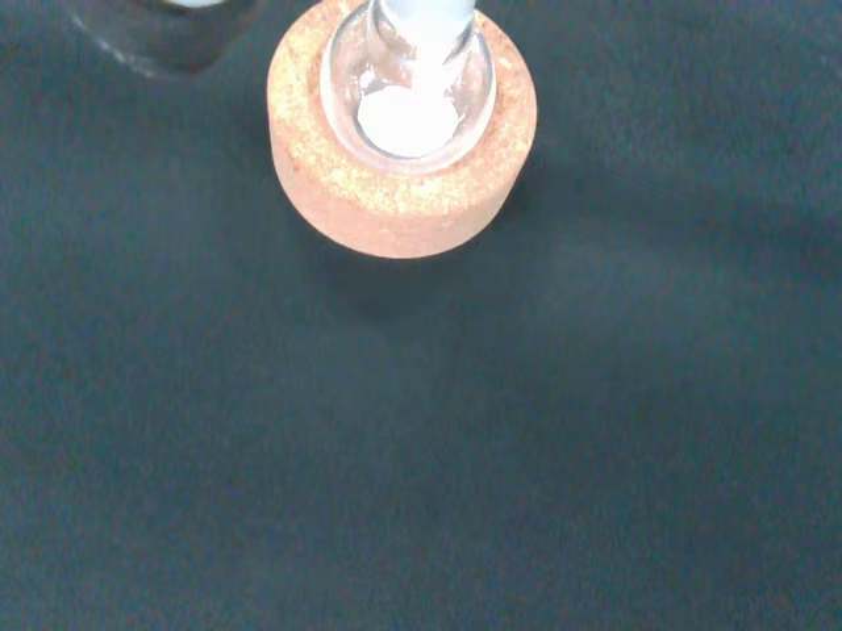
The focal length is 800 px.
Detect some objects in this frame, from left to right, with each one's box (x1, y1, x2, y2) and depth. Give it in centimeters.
- cork ring stand: [267, 0, 537, 259], 22.2 cm
- clear glass container: [321, 0, 496, 175], 21.4 cm

